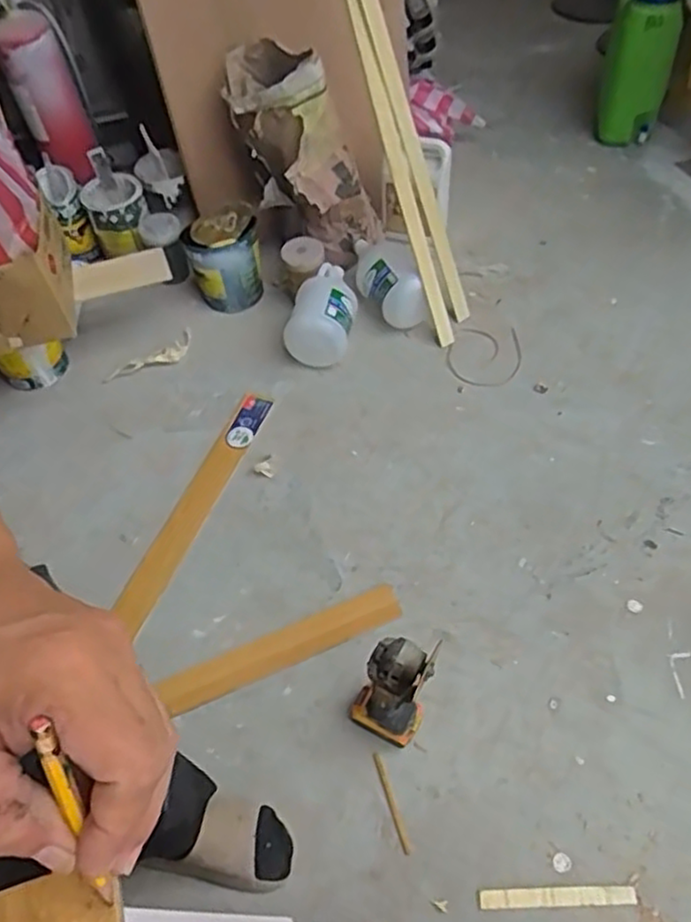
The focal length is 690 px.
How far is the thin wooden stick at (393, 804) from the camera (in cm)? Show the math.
Edge pixels: (374, 752), (408, 855)
Real size across the line of sight ≈ 18.1 cm
Size in pixels = √((408 − 374)² + (855 − 752)²) = 108 px
Distance = focal length × real size ÷ size in pixels = 690 × 18.1 ÷ 108 = 115.6 cm
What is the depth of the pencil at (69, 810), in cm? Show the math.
Edge pixels: (36, 719), (114, 904)
Real size across the line of sight ≈ 7.6 cm
Size in pixels = √((114 − 36)² + (904 − 719)²) = 201 px
Distance = focal length × real size ÷ size in pixels = 690 × 7.6 ÷ 201 = 26.1 cm
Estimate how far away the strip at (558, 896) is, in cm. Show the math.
Edge pixels: (477, 900), (637, 895)
Real size across the line of sight ≈ 24.4 cm
Size in pixels = √((637 − 477)² + (900 − 895)²) = 160 px
Distance = focal length × real size ÷ size in pixels = 690 × 24.4 ÷ 160 = 105.2 cm
